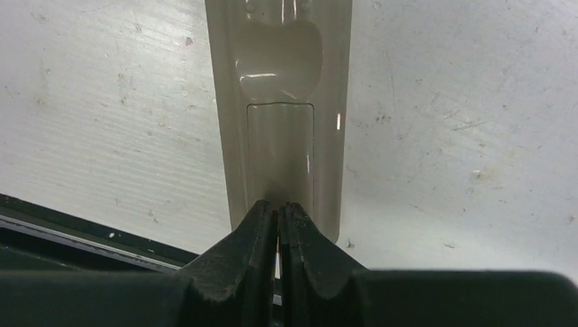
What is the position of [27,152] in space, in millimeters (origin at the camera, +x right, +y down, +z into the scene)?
(-121, -5, 175)

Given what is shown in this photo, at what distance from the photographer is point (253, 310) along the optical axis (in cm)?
8.7

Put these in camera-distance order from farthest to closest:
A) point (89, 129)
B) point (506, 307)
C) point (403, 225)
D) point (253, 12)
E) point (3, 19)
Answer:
point (403, 225)
point (89, 129)
point (3, 19)
point (253, 12)
point (506, 307)

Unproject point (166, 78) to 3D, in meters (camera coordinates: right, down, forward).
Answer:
(-0.050, -0.035, 0.156)

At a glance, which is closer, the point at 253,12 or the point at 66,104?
the point at 253,12

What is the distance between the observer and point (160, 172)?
17.9 centimetres

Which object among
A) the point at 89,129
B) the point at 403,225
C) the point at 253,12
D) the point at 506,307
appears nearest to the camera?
the point at 506,307

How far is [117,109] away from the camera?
0.16 meters

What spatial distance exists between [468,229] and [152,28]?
17.1cm

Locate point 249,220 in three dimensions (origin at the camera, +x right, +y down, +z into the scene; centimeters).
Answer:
(-1.2, 1.7, 11.7)

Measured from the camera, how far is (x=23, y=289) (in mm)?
32

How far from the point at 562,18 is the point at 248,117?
12.1 centimetres

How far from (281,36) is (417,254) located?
13.7 centimetres

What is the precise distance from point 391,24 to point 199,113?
0.09m

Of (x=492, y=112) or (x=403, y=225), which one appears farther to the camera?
(x=403, y=225)

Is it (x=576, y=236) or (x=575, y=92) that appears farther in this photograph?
(x=576, y=236)

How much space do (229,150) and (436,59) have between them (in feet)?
0.29

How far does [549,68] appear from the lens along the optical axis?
15.0cm

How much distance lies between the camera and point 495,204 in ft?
0.60

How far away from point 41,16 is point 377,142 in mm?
143

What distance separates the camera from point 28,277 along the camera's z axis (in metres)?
0.03

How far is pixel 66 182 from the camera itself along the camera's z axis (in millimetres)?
184

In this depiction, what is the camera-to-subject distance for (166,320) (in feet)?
0.11
